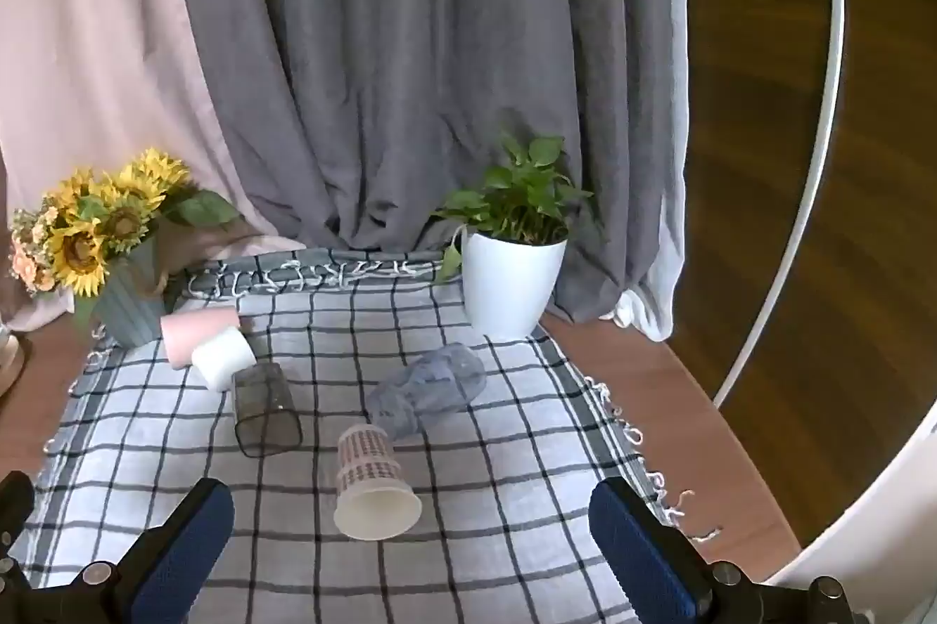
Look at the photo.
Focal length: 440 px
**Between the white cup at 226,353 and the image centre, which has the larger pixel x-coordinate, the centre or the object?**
the centre

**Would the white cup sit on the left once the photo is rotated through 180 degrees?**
no

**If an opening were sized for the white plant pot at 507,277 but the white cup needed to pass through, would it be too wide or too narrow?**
too wide

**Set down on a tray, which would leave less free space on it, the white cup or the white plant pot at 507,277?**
the white plant pot

